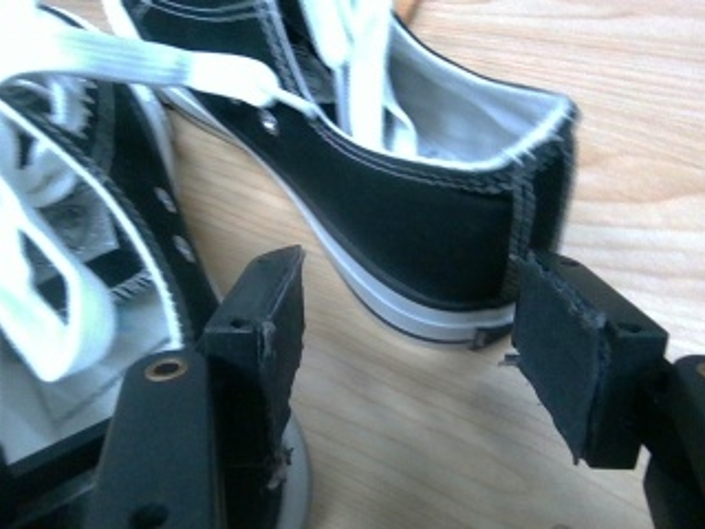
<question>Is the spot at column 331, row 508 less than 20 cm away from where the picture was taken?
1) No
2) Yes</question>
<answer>2</answer>
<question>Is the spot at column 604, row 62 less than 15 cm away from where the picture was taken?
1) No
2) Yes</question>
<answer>1</answer>
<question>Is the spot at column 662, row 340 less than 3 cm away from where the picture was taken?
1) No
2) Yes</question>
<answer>1</answer>
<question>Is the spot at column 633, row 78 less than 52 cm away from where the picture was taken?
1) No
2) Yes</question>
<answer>2</answer>
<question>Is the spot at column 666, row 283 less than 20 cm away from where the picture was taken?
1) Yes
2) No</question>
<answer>1</answer>
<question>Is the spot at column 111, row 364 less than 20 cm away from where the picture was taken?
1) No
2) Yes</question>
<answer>2</answer>
